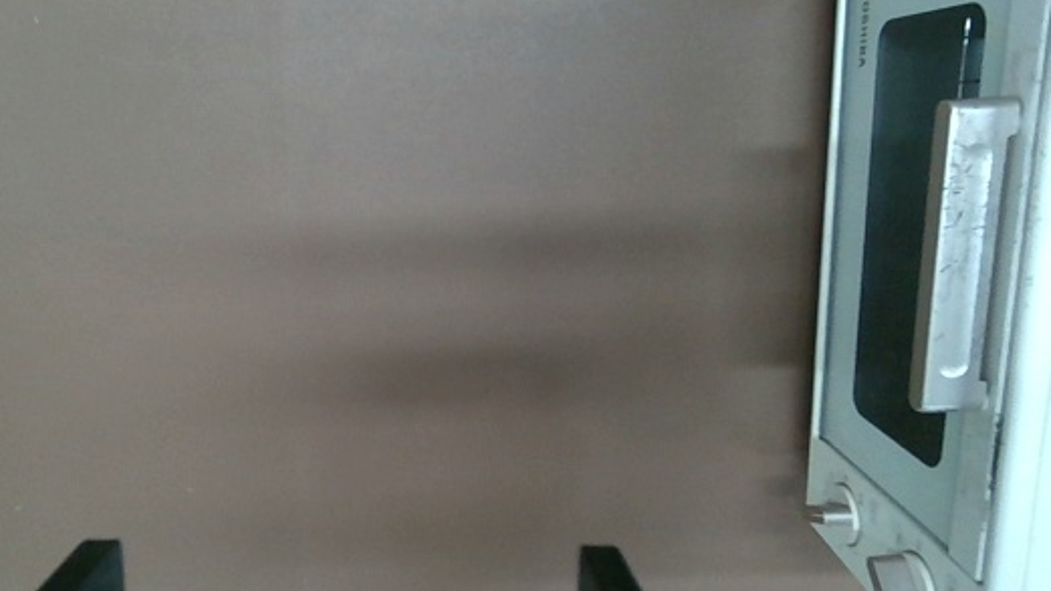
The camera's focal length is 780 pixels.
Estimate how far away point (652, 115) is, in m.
0.502
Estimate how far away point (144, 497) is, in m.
0.574
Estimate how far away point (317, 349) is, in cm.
54.5
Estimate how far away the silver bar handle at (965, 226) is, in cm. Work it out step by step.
Physical span ≈ 13.4 cm
Opposite edges: (945, 411), (979, 100)
Span in the image = √((979 - 945)² + (411 - 100)²) = 313 px
Distance from the camera = focal length · physical span / span in the image = 780 · 13.4 / 313 = 33.4 cm
